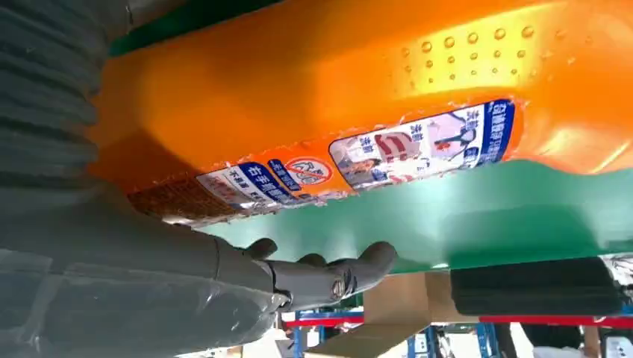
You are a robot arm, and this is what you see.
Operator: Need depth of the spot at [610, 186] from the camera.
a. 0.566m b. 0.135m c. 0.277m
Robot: c
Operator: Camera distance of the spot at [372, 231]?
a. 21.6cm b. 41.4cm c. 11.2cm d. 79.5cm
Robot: b
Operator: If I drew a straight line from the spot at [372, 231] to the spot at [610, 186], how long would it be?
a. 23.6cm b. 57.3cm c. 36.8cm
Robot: a
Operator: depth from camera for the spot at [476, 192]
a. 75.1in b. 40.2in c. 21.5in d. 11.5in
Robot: d
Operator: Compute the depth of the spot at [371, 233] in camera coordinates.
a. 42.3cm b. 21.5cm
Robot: a
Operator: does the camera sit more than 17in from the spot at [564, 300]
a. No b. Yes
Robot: b
